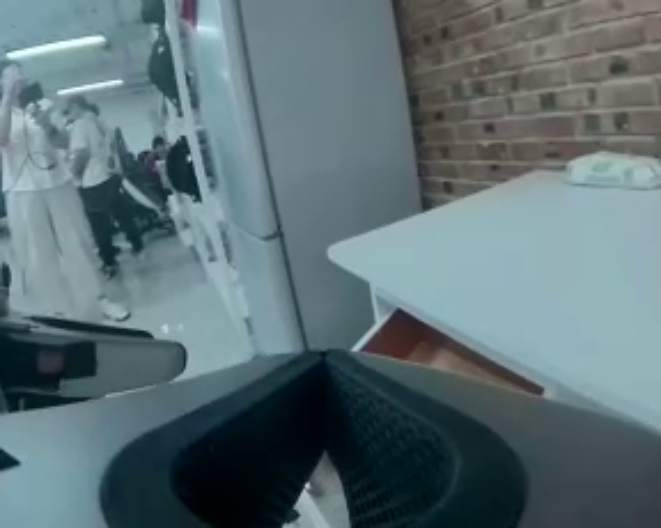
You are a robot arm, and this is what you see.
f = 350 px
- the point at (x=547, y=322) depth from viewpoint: 11.5in
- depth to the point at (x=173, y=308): 82.3in
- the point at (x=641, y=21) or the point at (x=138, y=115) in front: the point at (x=641, y=21)
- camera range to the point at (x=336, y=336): 41.6in
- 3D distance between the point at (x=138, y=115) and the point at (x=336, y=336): 162.1in
